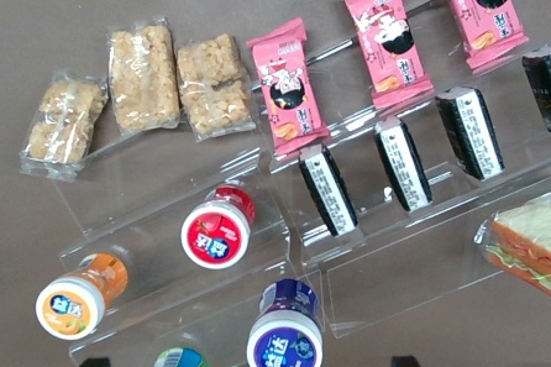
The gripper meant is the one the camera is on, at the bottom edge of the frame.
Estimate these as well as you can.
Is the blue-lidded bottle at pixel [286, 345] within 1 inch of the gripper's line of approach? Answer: No
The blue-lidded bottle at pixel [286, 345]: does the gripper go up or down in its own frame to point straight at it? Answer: Down
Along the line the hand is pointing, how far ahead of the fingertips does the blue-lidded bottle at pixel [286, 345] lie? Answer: About 7.0 inches
